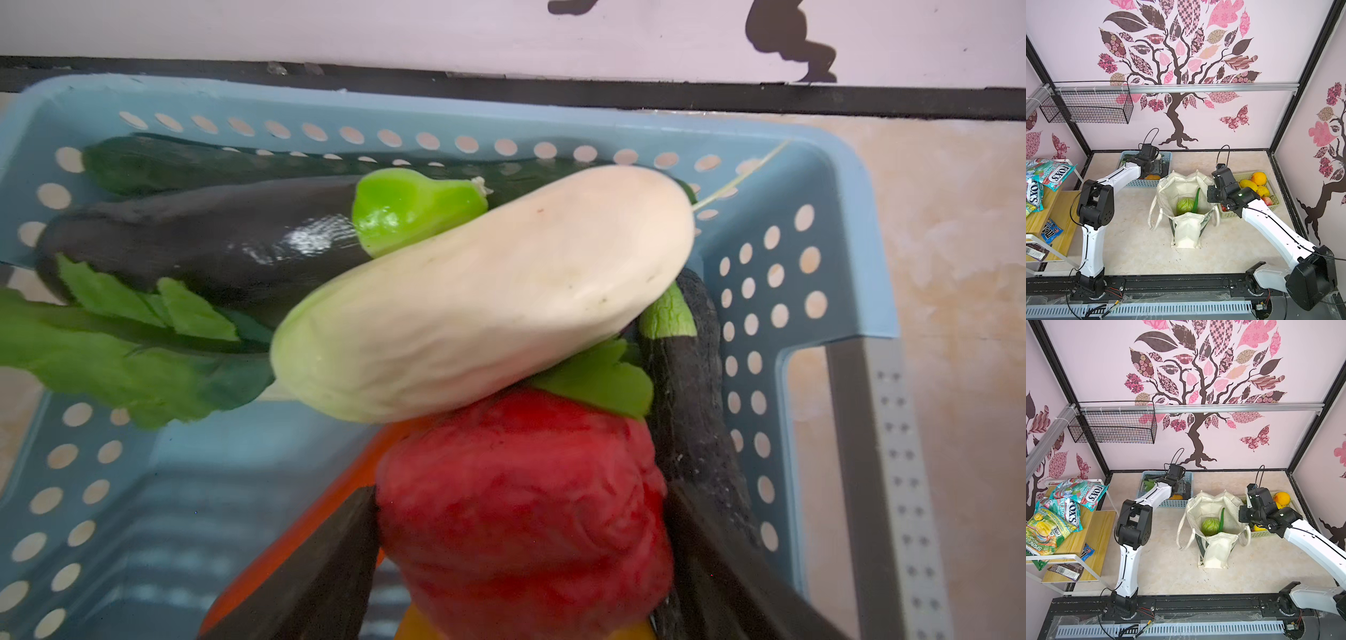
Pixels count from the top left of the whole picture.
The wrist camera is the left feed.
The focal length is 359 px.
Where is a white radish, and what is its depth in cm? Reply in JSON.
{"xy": [483, 294], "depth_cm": 8.7}
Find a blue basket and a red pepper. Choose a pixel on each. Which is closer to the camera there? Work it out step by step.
Blue basket: pixel (806, 166), depth ~ 12.0 cm
Red pepper: pixel (517, 554), depth ~ 7.6 cm
Comparison: 7.6 < 12.0
Closer: red pepper
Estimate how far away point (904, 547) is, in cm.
9.0
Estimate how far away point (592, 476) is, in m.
0.08
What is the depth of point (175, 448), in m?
0.17
